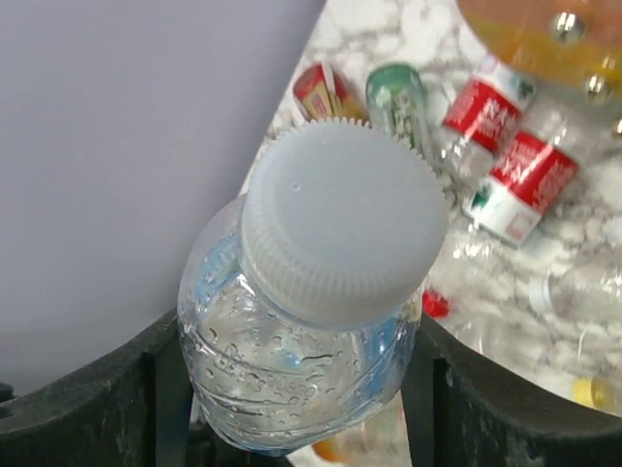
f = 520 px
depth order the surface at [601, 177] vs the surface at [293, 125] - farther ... The surface at [293, 125]
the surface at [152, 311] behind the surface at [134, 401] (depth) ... 0.767 m
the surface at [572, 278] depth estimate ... 0.454 m
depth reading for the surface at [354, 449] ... 0.503 m
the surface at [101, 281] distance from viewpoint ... 0.782 m
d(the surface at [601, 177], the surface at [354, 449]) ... 0.344 m
